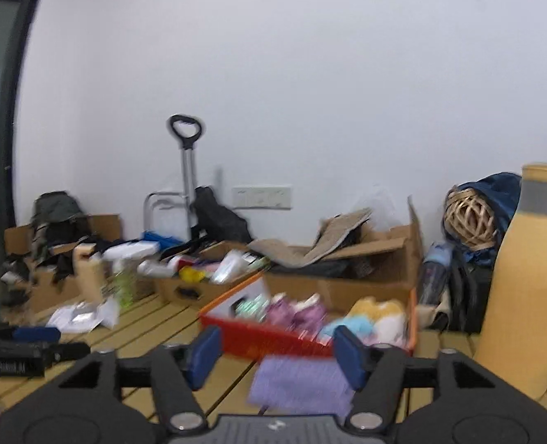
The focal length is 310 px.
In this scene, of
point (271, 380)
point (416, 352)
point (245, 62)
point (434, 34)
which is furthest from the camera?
point (245, 62)

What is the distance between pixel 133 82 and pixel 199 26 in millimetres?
460

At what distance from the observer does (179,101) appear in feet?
4.301

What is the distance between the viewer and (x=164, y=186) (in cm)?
139.6

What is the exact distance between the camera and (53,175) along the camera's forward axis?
1591 millimetres

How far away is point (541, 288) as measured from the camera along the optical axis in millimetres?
247

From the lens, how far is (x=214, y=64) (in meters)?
1.223

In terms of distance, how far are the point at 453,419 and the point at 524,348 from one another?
0.365 metres

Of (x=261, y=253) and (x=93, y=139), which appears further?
(x=93, y=139)

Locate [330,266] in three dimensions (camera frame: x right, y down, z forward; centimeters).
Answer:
(12.1, 9.4, 63.9)

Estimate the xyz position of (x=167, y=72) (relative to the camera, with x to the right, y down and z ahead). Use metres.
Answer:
(-0.517, -0.749, 1.316)

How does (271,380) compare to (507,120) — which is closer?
(271,380)

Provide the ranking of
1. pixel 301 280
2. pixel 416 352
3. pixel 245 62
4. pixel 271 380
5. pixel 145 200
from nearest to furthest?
pixel 271 380
pixel 416 352
pixel 301 280
pixel 245 62
pixel 145 200

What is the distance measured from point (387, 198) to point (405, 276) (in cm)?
39.2

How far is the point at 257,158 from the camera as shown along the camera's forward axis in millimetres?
1215

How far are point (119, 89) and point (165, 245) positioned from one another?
37.35 inches

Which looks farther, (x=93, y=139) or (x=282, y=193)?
(x=93, y=139)

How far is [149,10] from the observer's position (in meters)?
1.317

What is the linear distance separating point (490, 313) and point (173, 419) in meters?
0.422

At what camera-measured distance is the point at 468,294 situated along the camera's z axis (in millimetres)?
484

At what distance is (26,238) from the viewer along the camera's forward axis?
1.406m

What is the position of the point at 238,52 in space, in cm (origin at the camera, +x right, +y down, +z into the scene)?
(-15.2, -74.0, 117.6)

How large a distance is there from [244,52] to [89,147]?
3.565ft
